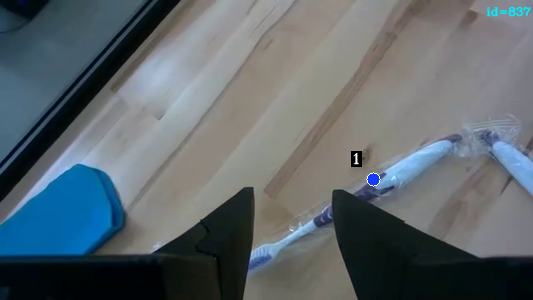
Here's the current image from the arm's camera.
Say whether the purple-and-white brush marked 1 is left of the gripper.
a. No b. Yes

a.

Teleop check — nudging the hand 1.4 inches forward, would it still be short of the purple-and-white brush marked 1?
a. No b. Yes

b.

